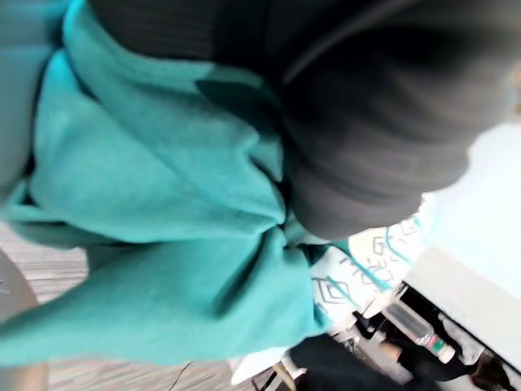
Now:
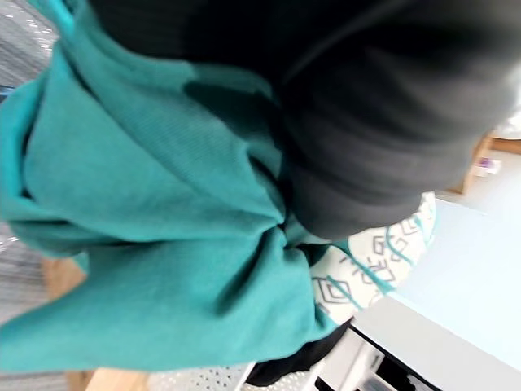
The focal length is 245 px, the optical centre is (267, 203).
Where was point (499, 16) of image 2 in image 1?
on the gripper
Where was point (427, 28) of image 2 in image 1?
on the gripper
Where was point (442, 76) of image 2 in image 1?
on the gripper
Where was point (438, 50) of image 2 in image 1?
on the gripper
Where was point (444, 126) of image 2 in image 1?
on the gripper
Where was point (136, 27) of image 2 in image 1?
on the gripper
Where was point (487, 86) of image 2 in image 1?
on the gripper
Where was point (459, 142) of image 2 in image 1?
on the gripper
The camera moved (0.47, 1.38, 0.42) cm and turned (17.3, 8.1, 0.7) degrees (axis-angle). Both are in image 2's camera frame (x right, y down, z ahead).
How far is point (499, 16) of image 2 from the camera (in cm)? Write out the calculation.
Match in image 1: it moves with the camera, so can't triangulate
Estimated depth ≈ 5.6 cm
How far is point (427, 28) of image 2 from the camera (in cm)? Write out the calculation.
Match in image 1: it moves with the camera, so can't triangulate
Estimated depth ≈ 5.2 cm
